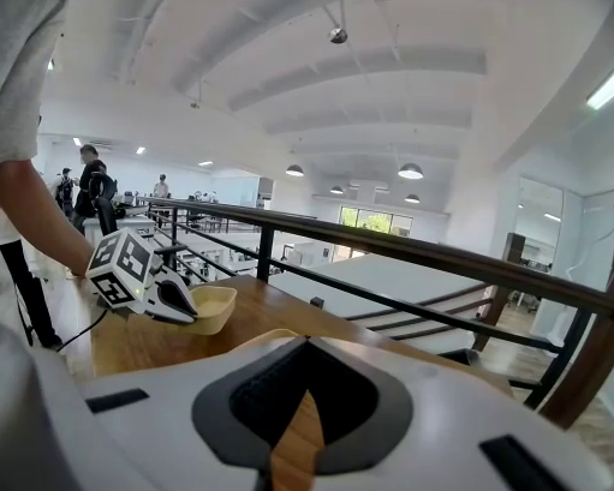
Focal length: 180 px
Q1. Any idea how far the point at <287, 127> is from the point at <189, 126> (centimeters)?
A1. Best guess: 281.1 centimeters.

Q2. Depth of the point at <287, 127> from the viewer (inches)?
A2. 187.9 inches or so.

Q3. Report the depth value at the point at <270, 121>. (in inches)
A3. It's roughly 185.2 inches from the lens.

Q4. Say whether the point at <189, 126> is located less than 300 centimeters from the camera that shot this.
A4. Nope.

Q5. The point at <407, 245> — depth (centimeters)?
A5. 54.1 centimeters, roughly.

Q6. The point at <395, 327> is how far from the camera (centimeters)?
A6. The camera is 197.0 centimeters from the point at <395, 327>.

